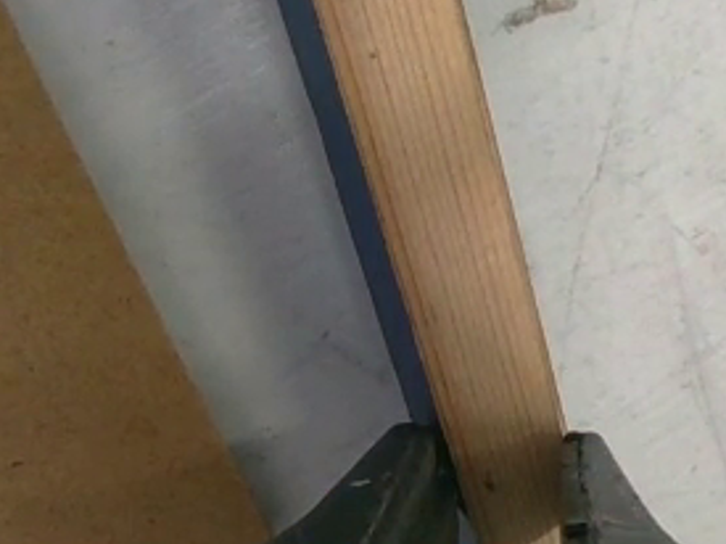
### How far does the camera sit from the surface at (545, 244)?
~156 mm

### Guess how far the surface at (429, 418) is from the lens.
~148 mm

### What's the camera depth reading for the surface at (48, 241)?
~134 mm

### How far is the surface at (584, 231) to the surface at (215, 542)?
~65 mm

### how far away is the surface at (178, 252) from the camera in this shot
~141 mm

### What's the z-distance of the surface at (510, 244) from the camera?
~141 mm

